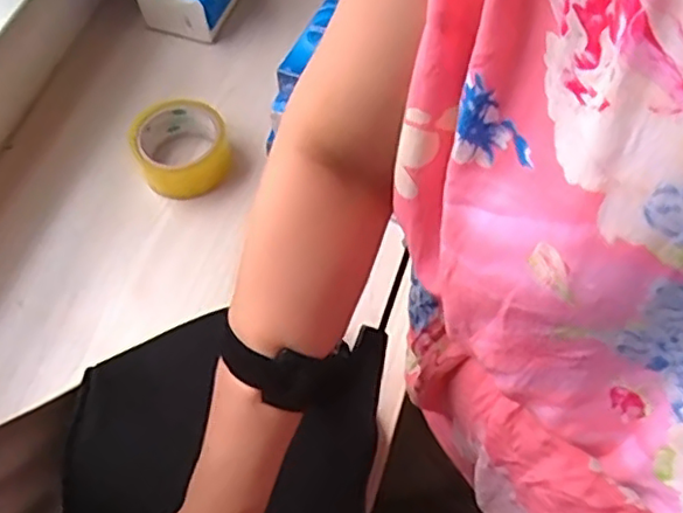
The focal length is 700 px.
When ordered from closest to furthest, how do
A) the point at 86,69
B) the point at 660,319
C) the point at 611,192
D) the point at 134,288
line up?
the point at 611,192 < the point at 660,319 < the point at 134,288 < the point at 86,69

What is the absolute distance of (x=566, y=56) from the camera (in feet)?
0.824

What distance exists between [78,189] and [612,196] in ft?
2.117

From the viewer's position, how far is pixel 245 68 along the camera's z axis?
84.4 centimetres

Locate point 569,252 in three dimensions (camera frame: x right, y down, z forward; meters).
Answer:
(0.089, -0.001, 0.273)

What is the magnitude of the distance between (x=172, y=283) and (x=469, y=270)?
0.429m

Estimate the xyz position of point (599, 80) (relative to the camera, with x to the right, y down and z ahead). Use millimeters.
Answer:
(88, -60, 239)

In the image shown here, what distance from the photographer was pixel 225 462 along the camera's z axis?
414 millimetres

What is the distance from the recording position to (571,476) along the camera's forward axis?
0.404 m

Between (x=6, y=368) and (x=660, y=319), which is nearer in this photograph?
(x=660, y=319)

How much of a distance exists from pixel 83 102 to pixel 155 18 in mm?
138

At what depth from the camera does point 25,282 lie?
70.0 centimetres

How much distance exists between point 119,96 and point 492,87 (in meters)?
0.650

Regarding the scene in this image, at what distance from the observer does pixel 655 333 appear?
28.4 centimetres

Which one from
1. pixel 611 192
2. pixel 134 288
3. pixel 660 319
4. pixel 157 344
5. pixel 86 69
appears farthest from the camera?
pixel 86 69

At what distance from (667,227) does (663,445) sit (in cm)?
12.1

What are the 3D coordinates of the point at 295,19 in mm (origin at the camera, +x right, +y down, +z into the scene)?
(-58, -300, 886)

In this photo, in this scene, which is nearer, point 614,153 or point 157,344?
point 614,153

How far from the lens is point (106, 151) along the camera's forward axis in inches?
31.14

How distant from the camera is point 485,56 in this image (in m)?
0.270

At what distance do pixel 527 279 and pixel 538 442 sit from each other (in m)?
0.162

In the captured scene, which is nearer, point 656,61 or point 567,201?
point 656,61

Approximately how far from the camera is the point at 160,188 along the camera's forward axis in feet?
2.339
